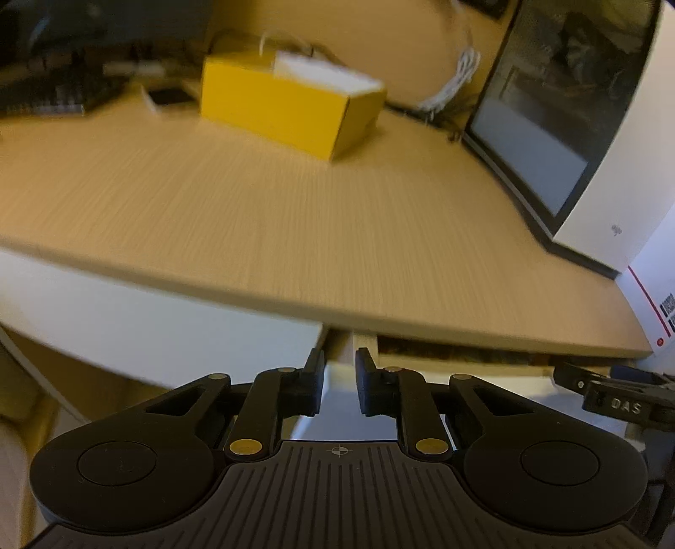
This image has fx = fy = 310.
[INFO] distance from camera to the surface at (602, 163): 9 inches
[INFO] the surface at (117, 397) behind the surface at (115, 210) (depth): 21 inches
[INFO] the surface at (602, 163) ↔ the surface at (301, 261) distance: 13 inches
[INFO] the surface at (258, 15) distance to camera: 18 inches
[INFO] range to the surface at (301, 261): 8 inches
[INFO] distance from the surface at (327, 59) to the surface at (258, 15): 7 inches
